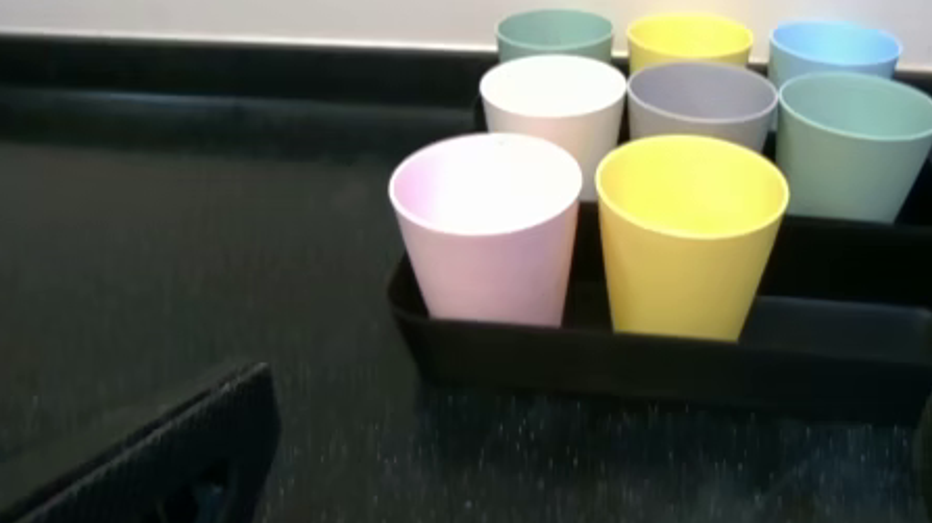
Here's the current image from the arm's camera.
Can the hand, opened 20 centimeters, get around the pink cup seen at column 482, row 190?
Yes
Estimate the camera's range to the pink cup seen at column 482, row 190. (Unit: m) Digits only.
0.334
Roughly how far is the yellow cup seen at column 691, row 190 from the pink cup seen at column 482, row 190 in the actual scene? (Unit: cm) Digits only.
10.4
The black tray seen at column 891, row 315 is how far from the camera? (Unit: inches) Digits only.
14.1
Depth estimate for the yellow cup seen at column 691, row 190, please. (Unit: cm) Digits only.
33.7
